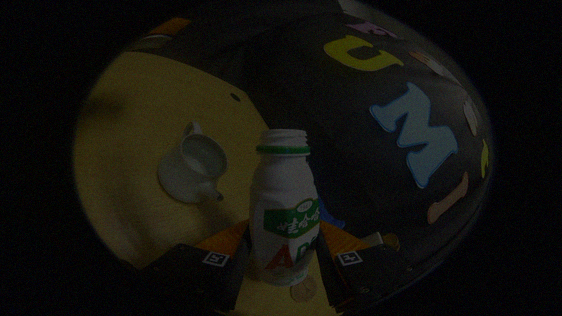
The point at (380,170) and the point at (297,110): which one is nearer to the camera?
The point at (380,170).

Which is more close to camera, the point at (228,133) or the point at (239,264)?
The point at (239,264).

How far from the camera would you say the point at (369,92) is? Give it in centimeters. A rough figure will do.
Around 31 cm.

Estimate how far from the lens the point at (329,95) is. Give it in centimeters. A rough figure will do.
Around 37 cm.

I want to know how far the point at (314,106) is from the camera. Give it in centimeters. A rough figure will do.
Around 39 cm.

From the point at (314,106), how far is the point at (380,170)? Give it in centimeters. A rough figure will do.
Around 29 cm.

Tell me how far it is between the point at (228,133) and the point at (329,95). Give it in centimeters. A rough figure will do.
Around 32 cm.

